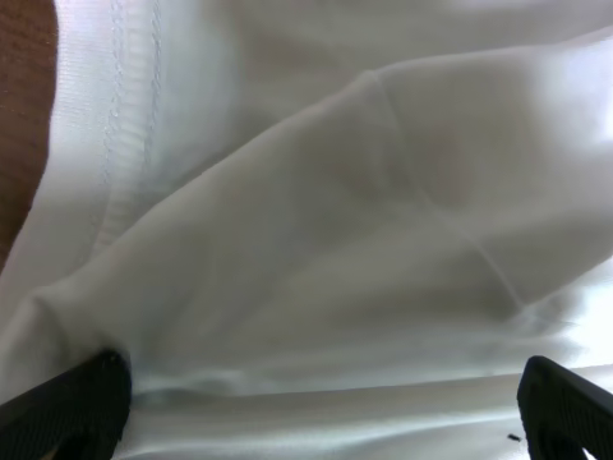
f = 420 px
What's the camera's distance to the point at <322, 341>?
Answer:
10.3 cm.
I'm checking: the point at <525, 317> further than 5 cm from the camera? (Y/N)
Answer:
Y.
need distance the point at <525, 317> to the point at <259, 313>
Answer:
7.3 cm.
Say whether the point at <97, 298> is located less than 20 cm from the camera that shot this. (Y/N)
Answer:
Y.
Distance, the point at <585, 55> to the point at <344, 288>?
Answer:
8.7 cm.
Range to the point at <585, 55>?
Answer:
10.5 cm.
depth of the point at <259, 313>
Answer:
10.0 cm.
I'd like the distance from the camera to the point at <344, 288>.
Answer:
10.2 cm.
